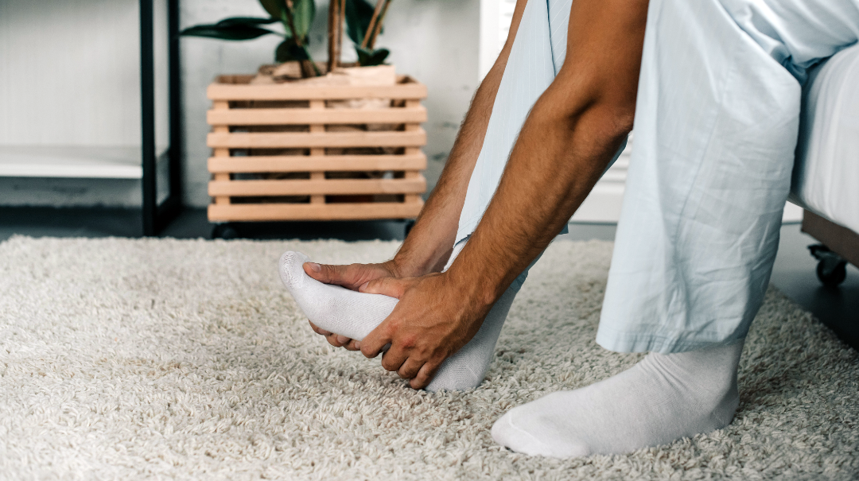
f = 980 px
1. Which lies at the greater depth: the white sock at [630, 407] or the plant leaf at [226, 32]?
The plant leaf.
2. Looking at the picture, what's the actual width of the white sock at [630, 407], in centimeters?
8.1cm.
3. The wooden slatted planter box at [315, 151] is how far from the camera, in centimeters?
170.4cm.
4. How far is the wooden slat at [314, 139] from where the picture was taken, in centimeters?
169.1cm.
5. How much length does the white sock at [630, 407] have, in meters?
0.263m.
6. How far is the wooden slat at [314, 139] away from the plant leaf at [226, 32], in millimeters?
237mm.
